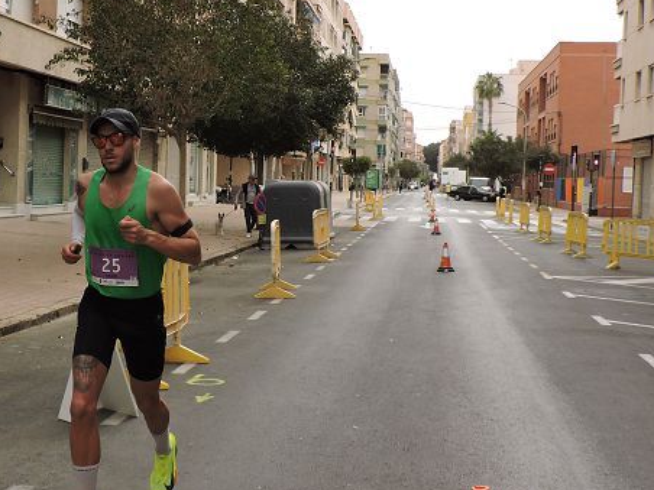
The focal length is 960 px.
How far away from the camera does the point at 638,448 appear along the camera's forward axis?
6287mm

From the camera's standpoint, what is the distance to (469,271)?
18.8m

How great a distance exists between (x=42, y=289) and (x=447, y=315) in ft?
17.9

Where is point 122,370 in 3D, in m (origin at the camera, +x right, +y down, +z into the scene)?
(-1.39, 0.86, 6.42)

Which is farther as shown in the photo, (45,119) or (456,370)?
(45,119)

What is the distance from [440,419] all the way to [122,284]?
3.21 m

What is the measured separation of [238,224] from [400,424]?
83.4ft

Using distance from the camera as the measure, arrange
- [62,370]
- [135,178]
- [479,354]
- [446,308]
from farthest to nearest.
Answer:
1. [446,308]
2. [479,354]
3. [62,370]
4. [135,178]

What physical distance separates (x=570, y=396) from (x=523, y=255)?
52.9 ft

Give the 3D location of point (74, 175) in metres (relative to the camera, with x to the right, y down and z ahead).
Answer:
(-7.97, -2.19, 29.47)

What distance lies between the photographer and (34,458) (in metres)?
5.37

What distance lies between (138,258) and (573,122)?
257 ft

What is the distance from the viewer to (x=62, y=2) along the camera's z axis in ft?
86.2

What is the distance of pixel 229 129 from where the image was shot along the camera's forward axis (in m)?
29.4

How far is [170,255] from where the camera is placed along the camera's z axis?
13.4 feet

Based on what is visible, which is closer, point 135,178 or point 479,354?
point 135,178

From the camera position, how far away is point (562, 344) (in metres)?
10.4

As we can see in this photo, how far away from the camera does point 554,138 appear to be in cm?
8126

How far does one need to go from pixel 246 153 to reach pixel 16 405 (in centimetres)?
2615

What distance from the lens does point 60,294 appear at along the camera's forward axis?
1264 centimetres

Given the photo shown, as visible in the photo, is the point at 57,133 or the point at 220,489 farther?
the point at 57,133

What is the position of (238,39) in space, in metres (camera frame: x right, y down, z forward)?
(-2.08, -4.77, 22.04)

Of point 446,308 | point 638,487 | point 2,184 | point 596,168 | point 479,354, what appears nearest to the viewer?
point 638,487
